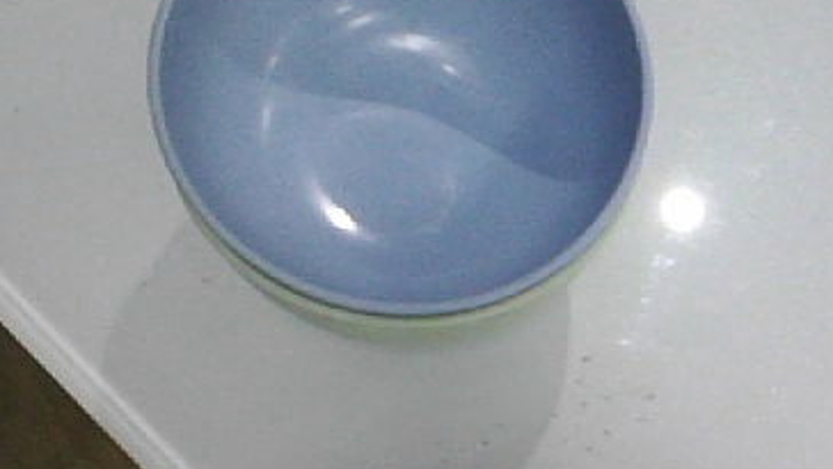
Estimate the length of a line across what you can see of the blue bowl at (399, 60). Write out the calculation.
True span ≈ 13.4 cm
Edge pixels: (152, 86), (644, 86)
Span in pixels = 644 − 152 = 492 px
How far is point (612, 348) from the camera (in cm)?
35.9
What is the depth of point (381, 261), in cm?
34.5
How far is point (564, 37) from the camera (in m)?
0.342
